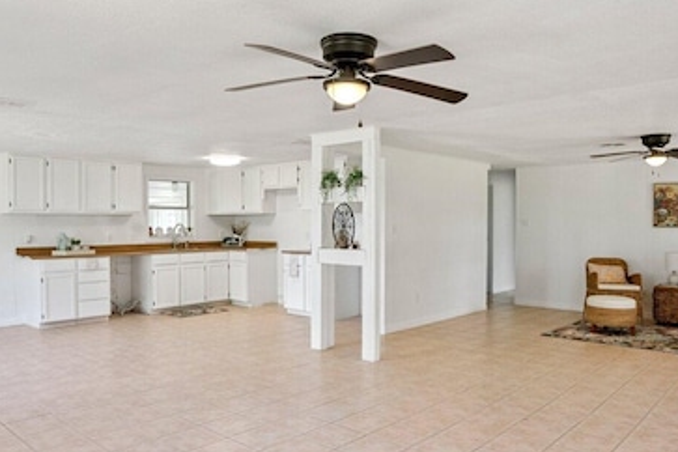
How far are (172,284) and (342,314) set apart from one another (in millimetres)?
2602

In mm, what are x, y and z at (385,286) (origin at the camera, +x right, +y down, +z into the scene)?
(554, 734, 7071)

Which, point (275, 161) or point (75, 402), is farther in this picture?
point (275, 161)

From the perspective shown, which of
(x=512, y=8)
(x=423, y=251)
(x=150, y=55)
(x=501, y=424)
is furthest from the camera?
(x=423, y=251)

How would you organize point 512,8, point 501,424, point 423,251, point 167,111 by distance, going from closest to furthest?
point 512,8
point 501,424
point 167,111
point 423,251

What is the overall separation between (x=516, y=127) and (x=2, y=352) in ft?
18.5

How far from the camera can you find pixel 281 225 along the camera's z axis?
970cm

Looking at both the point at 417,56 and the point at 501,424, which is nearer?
the point at 417,56

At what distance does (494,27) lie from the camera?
275 centimetres

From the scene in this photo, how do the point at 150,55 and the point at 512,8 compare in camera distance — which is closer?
the point at 512,8

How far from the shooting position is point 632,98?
426 cm

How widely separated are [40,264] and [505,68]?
6.30 meters

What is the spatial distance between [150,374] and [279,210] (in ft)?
15.9

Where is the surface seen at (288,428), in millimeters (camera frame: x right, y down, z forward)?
(-334, 1330, 3818)

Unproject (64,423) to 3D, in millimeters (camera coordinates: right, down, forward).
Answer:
(-1863, 1337, 3901)

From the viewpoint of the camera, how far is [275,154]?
25.6 feet

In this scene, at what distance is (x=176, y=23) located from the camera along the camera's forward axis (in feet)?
8.71

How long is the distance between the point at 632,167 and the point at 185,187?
680 centimetres

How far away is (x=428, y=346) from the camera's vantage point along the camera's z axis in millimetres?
6335

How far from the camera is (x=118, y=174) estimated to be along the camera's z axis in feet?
27.6

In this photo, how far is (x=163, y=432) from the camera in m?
3.75

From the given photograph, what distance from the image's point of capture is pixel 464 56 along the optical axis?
3207mm

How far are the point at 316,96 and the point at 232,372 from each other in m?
2.61
